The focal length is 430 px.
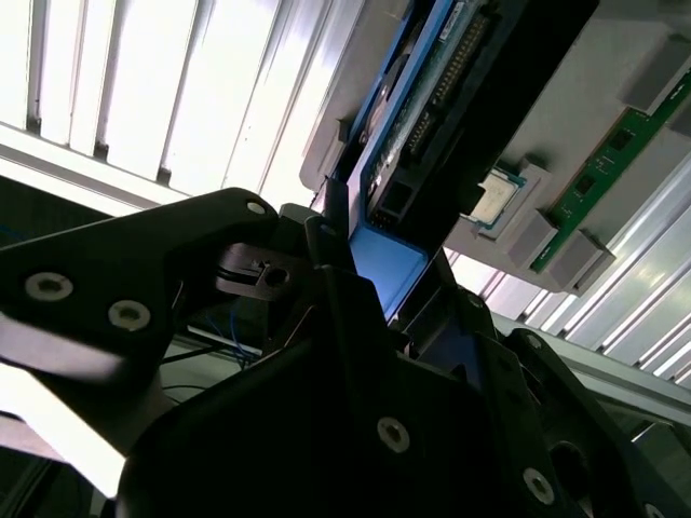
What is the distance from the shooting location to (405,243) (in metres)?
0.116

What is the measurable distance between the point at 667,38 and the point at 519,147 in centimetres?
8.8

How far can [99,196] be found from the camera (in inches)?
10.97

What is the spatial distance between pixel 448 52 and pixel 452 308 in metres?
0.064

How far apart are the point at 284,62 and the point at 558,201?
186 millimetres

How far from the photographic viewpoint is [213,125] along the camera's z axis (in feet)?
0.836

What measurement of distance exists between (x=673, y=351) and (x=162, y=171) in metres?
0.412

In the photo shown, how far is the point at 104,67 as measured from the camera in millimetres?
238

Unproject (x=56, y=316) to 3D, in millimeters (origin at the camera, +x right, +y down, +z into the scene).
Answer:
(-41, 9, 61)

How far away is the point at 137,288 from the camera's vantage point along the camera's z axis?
7.1 centimetres

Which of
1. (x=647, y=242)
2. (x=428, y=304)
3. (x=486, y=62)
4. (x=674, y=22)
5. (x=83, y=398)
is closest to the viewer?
(x=83, y=398)

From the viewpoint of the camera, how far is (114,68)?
238 mm

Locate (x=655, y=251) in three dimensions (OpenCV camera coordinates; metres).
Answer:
(0.217, -0.003, 0.295)

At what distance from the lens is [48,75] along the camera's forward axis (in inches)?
9.49

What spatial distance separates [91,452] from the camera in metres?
0.061

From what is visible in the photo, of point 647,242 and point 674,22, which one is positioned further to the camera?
point 647,242

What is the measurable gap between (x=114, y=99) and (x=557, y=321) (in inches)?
13.40

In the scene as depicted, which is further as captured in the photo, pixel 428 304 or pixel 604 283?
pixel 604 283

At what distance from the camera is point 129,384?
6.4 centimetres

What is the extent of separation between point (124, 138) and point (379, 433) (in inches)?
10.27

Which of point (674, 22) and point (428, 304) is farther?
point (674, 22)

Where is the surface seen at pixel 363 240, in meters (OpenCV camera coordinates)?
(0.005, -0.004, 0.115)

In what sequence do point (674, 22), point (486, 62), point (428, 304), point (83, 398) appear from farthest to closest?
point (674, 22) → point (428, 304) → point (486, 62) → point (83, 398)
